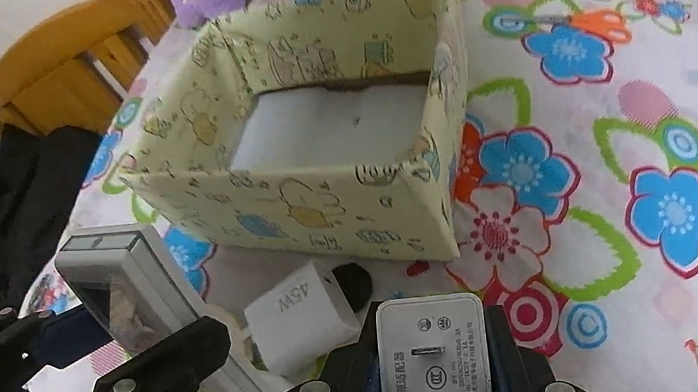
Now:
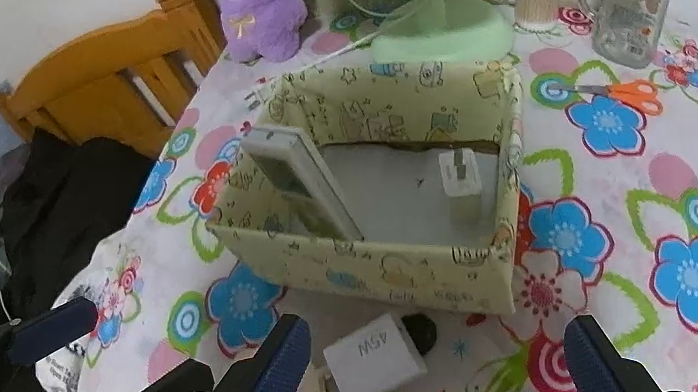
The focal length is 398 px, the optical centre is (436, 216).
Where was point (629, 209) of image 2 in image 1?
[597, 138]
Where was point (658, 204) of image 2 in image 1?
[631, 133]
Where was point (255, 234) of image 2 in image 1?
[157, 175]
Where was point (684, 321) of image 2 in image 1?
[669, 264]
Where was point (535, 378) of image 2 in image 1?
hidden
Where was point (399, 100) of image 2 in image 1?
[327, 32]
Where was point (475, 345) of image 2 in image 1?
[417, 297]
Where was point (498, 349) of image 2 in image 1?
hidden
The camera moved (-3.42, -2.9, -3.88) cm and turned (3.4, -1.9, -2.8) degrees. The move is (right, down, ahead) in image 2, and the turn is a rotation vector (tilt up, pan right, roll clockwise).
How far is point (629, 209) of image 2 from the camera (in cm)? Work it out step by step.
In image 1: (597, 138)
Lens distortion: too large to triangulate
Depth by eye ≈ 31.1 cm
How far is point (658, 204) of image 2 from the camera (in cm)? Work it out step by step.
In image 1: (631, 133)
Lens distortion: too large to triangulate
Depth by eye ≈ 30.9 cm
